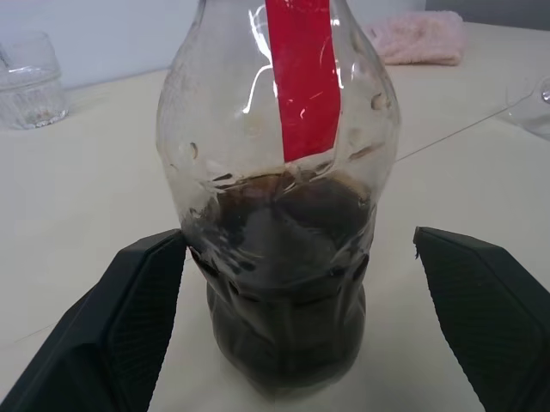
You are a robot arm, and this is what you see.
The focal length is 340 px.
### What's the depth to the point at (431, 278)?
9.5 centimeters

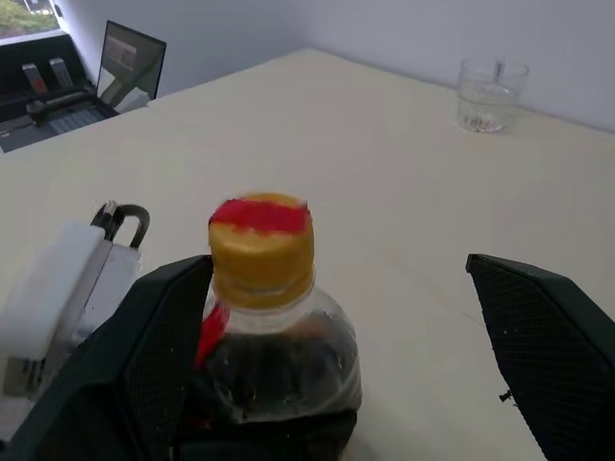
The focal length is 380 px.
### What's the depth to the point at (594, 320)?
6.6 centimeters

